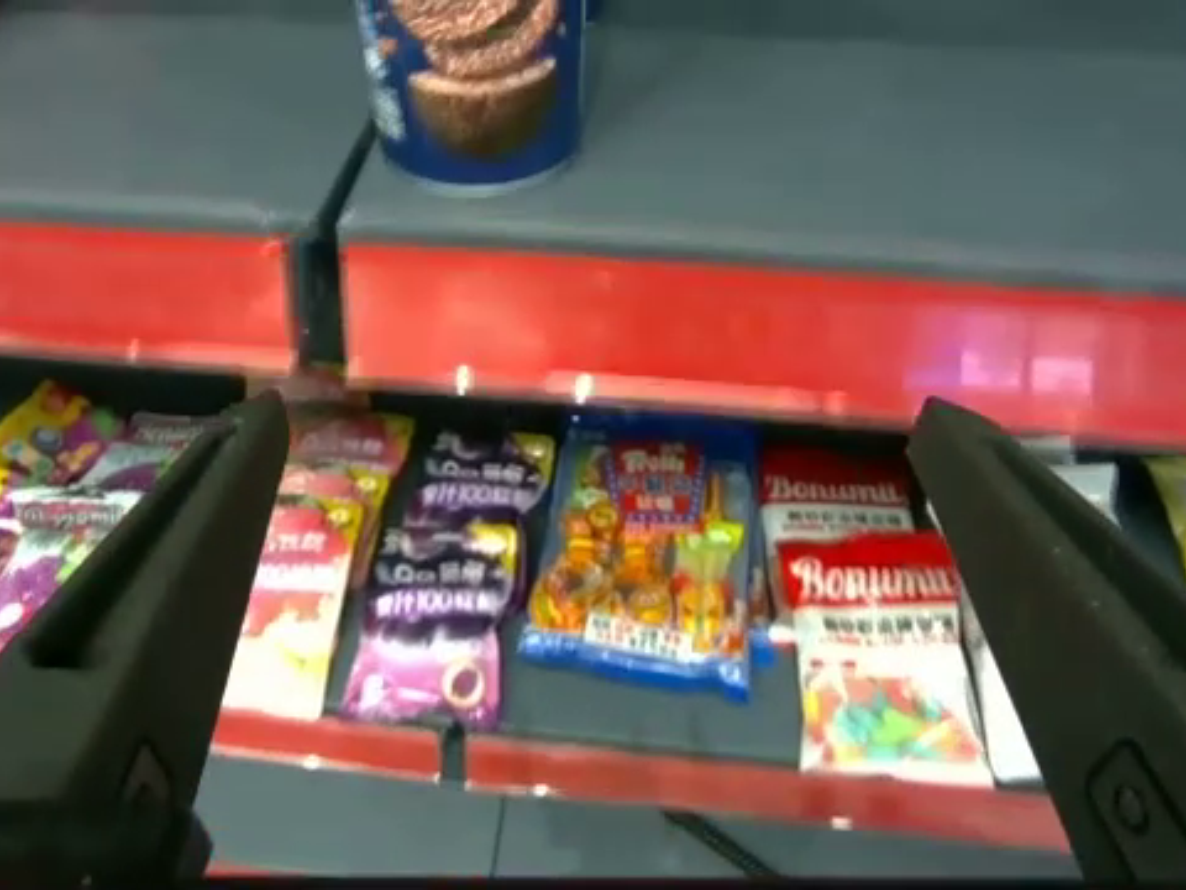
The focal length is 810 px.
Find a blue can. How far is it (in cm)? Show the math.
Location: (473, 90)
Endpoints: (371, 95), (581, 95)
Size in the image = 581 − 371 = 210 px
True size ≈ 6.2 cm
Distance = focal length × true size / size in the image = 810 × 6.2 / 210 = 23.9 cm
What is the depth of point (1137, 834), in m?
0.078
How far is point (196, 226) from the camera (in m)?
0.241
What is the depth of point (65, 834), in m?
0.063
